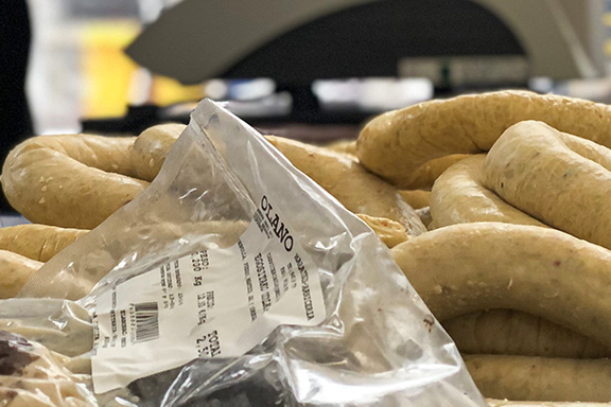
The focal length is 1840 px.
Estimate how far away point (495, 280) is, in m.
0.776
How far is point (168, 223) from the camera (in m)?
0.810
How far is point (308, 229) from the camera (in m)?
0.789
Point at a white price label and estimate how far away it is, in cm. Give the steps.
Position in the image: (204, 304)
Edge pixels: (94, 352), (308, 263)
Size in the image = sqrt((308 - 94)**2 + (352 - 263)**2) = 232 px
Real size ~ 9.8 cm
Depth = focal length * real size / size in the image = 1840 * 9.8 / 232 = 77.7 cm
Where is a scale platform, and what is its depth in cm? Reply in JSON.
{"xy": [429, 10], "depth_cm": 122.2}
